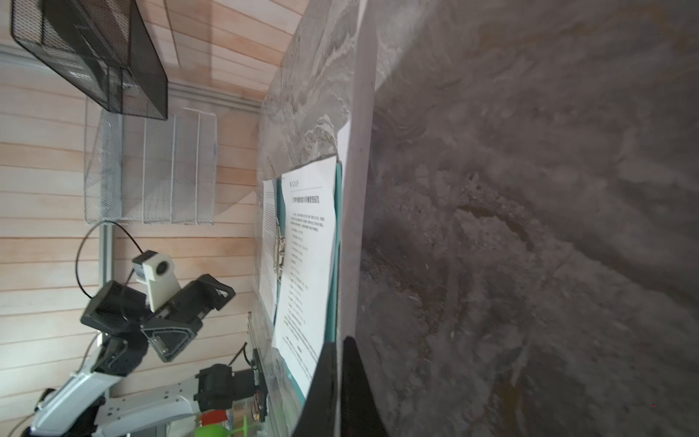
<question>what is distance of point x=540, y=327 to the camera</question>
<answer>Close to 99 mm.</answer>
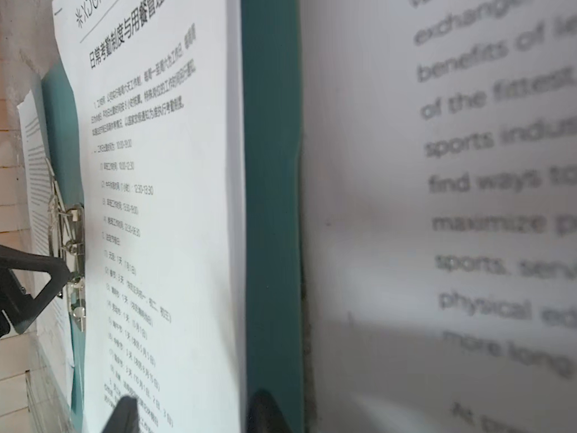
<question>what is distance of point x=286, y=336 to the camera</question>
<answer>Close to 100 mm.</answer>
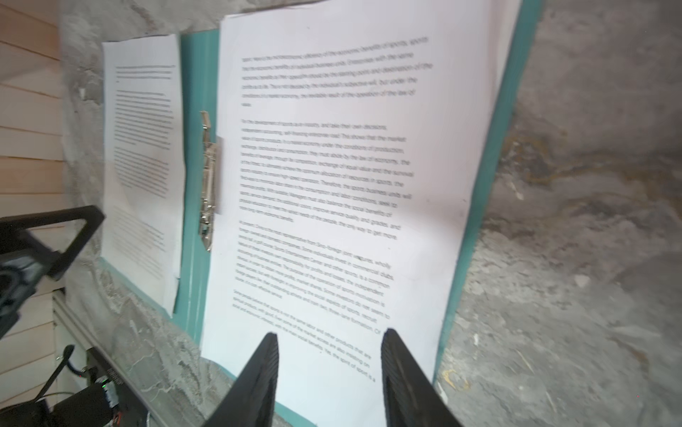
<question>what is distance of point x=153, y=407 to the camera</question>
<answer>Close to 343 mm.</answer>
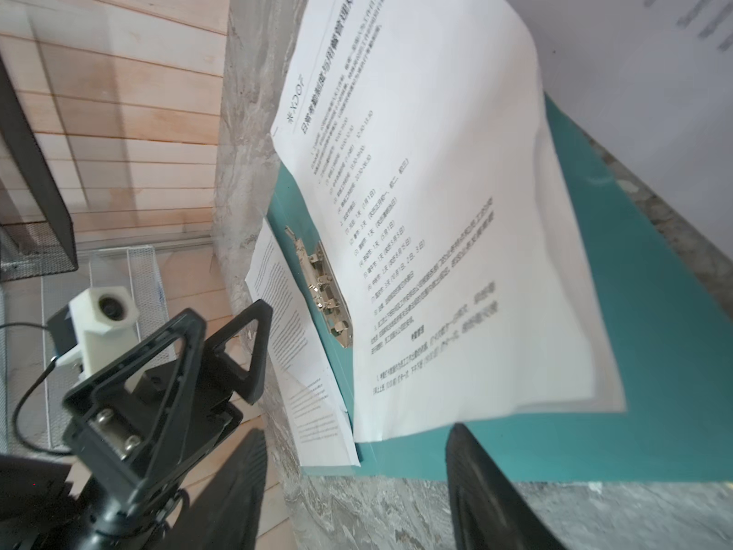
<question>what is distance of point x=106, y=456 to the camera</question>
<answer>Close to 149 mm.</answer>
